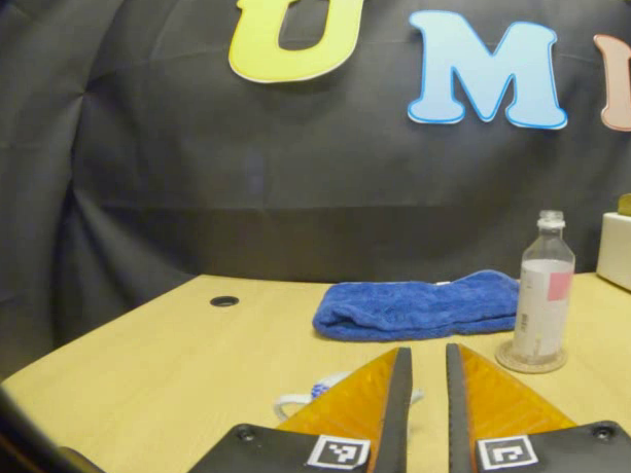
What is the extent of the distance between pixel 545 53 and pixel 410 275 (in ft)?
2.21

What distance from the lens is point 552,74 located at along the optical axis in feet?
1.68

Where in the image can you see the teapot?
(298, 399)

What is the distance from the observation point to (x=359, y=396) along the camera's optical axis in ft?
0.34

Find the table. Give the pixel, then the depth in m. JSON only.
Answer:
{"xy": [180, 362], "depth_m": 0.390}

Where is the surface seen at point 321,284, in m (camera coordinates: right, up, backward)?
(0.010, -0.118, -0.718)

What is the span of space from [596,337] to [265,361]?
0.45 m

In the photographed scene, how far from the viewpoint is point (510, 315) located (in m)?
0.41

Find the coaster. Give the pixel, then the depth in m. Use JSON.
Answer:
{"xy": [530, 360], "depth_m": 0.300}

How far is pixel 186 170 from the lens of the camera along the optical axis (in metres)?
0.70

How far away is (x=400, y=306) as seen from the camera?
48.3cm

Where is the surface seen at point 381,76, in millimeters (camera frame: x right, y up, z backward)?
(118, 381, -610)

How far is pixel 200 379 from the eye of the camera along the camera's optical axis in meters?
0.35

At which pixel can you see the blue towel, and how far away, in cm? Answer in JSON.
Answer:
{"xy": [417, 307], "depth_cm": 47.8}

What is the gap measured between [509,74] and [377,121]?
32.5cm

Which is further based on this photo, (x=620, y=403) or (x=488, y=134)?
(x=488, y=134)

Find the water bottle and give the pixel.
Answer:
[545,300]

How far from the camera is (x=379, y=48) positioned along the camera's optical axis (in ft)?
1.98

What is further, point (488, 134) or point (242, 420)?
point (488, 134)

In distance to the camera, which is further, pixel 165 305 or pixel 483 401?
pixel 165 305

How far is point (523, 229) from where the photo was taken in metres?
0.60

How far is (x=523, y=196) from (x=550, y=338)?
42.7 centimetres
